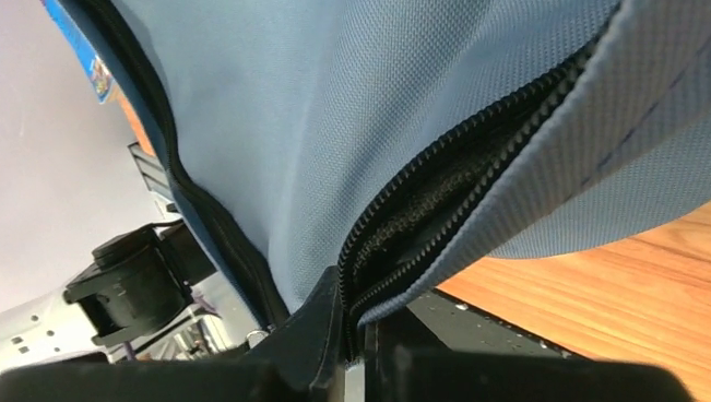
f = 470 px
Okay, how far behind the surface at 583,224 does the surface at 140,77 sit? Give it in centimeters. Return JSON.
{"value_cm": 14.4}
